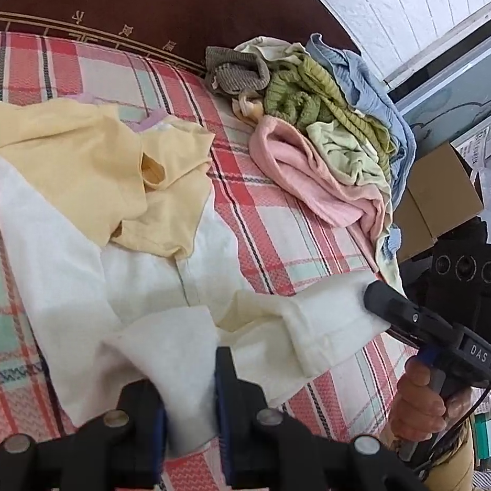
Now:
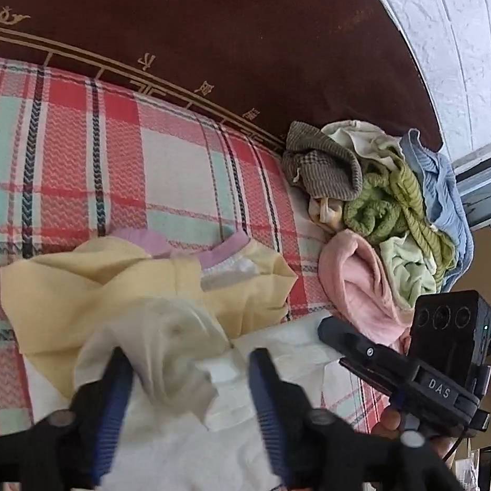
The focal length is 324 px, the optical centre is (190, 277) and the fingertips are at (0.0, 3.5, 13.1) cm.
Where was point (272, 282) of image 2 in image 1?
[193, 138]
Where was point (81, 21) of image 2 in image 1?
out of view
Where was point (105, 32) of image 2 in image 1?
out of view
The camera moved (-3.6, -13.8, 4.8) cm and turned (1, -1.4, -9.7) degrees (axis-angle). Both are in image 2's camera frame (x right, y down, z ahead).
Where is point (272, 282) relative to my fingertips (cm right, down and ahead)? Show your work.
Match in image 1: (193, 138)
Lens distortion: too large to triangulate
Depth ~ 26.4 cm
Right of the camera = (x - centre x) * depth / focal length = (272 - 190) * 26.4 / 324 = 6.7 cm
Down from the camera = (y - centre y) * depth / focal length = (282 - 277) * 26.4 / 324 = 0.4 cm
Offset = (right, down, depth) - fingertips = (6.7, 0.4, 26.4) - (0.0, 3.5, 13.1) = (6.7, -3.1, 13.3) cm
Between the fingers? no
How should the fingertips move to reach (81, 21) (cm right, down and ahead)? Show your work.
Match in image 1: out of view, so can't triangulate
Depth ~ 18.5 cm
Right of the camera ~ -8.6 cm
Down from the camera ~ -20.3 cm
Offset = (right, down, depth) - fingertips = (-8.6, -20.3, 18.5) - (0.0, 3.5, 13.1) = (-8.6, -23.8, 5.4) cm
Between the fingers? no
